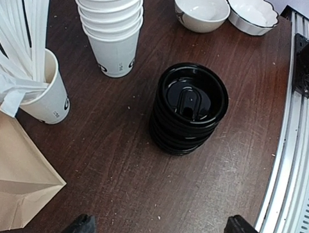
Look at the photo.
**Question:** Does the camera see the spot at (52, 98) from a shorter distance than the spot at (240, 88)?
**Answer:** yep

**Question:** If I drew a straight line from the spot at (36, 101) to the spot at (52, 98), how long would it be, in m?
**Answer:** 0.027 metres

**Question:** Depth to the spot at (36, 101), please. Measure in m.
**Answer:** 0.238 metres

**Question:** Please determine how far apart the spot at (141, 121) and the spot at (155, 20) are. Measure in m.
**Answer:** 0.234 metres

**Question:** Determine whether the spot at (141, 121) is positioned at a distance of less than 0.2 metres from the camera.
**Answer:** nope

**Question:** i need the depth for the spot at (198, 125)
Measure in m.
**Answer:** 0.241 metres

